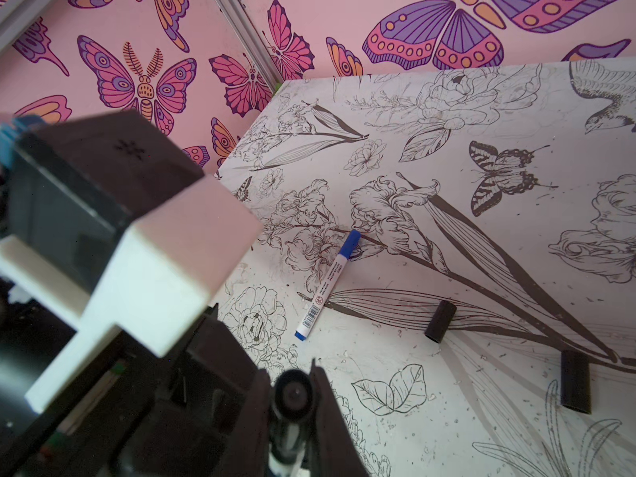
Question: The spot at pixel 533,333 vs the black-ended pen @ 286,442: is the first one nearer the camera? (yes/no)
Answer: No

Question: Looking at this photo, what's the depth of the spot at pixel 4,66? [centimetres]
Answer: 37.5 centimetres

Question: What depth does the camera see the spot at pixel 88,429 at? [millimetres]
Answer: 77 millimetres

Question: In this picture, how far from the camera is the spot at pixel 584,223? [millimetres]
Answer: 251 millimetres

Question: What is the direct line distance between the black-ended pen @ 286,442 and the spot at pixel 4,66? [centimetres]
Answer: 66.8 centimetres

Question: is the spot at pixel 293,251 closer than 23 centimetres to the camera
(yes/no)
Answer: No

